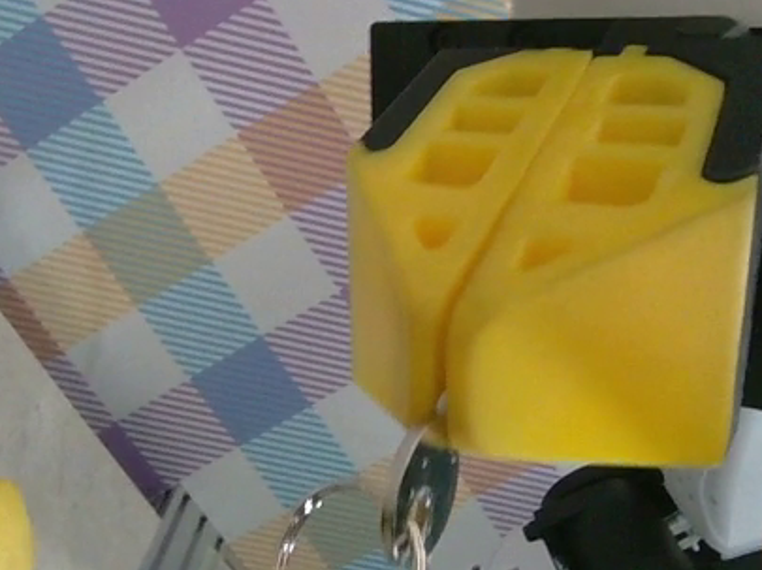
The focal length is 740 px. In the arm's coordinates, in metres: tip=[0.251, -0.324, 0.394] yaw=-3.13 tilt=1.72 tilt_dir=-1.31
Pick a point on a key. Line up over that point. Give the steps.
Key: at (422, 484)
Going straight down, the gripper lands at: (398, 517)
Offset right in the picture ≈ -0.012 m (measured parallel to the ground, though from here the point appears right of the landing spot)
Offset up in the picture ≈ -0.021 m (measured parallel to the ground, though from here the point appears above the landing spot)
Picture right, in the arm's axes = (cos(yaw), sin(yaw)) = (cos(-3.13), sin(-3.13)) = (-1.000, -0.012)
Picture up, in the arm's axes = (-sin(yaw), cos(yaw)) = (0.012, -1.000)
Move = offset right * picture right + offset up * picture up = -0.012 * (-1.000, -0.012) + (-0.021) * (0.012, -1.000) = (0.012, 0.021) m
Goal = tip + move = (0.251, -0.324) + (0.012, 0.021) = (0.263, -0.303) m
Length of the move = sqrt(0.012^2 + 0.021^2) = 0.024 m
Lined up before moving (within 0.02 m)? 0.024 >= 0.02, so no
